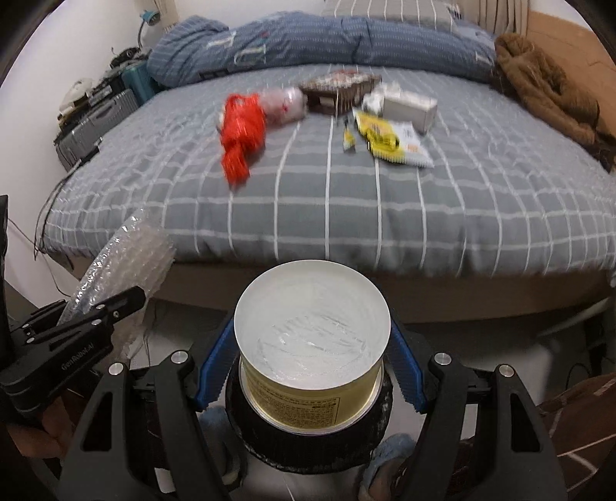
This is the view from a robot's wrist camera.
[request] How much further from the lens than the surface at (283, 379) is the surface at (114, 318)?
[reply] By about 39 mm.
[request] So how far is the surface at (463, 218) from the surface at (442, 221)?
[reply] Estimated: 26 mm.
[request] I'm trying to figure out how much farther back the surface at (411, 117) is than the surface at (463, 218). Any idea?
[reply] Roughly 83 mm farther from the camera.
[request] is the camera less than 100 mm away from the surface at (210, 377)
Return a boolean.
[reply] True
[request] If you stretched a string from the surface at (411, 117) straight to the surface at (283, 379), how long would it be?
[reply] About 351 mm, straight-line.
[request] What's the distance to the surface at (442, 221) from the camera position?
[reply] I'd say 202 mm.
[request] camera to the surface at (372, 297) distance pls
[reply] Maybe 100 mm.
